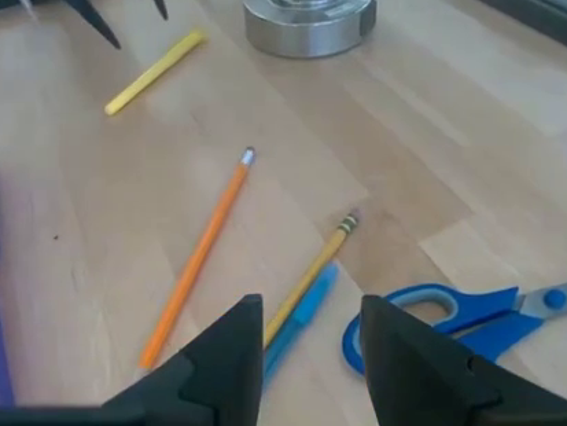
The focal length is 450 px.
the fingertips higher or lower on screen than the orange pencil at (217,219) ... lower
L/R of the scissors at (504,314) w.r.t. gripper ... right
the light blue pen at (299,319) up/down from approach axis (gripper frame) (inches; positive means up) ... -3
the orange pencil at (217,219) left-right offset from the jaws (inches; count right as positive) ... -2
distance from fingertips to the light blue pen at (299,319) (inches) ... 5
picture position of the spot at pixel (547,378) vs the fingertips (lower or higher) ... lower
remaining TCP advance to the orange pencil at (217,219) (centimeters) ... 18
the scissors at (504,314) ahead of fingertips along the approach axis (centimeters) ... 10
